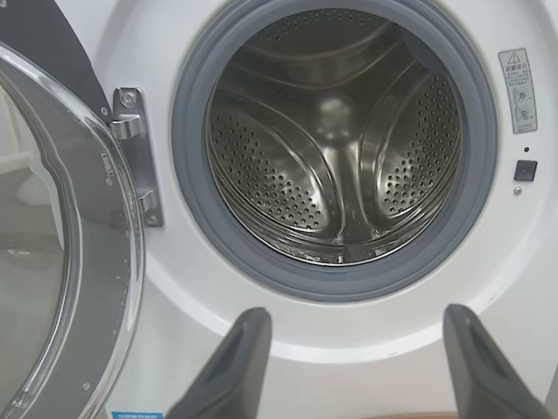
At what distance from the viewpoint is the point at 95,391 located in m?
0.324

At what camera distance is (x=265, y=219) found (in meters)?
0.530

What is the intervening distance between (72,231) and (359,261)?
11.79 inches

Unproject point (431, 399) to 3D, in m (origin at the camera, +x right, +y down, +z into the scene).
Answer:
(0.193, 0.244, 0.533)

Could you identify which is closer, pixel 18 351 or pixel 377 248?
pixel 18 351

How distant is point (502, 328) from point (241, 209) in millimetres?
338

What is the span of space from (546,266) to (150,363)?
47.9 centimetres

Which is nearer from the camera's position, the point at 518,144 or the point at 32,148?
the point at 32,148

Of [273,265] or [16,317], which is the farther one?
[273,265]

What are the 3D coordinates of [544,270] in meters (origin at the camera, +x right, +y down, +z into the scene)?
(0.296, 0.067, 0.457)

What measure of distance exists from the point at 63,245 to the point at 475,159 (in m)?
0.377

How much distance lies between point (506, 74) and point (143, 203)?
0.378 metres

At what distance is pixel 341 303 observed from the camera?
1.732 feet

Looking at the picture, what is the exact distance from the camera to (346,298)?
1.711 feet

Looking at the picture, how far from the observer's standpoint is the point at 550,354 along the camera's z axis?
0.493 m

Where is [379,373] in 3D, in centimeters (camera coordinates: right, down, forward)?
(12.4, 20.4, 52.8)

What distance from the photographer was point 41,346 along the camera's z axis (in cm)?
34.9

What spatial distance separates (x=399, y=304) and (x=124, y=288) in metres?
0.310

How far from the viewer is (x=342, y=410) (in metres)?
0.553

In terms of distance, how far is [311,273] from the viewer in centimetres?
53.0

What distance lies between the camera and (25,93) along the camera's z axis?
0.296 m
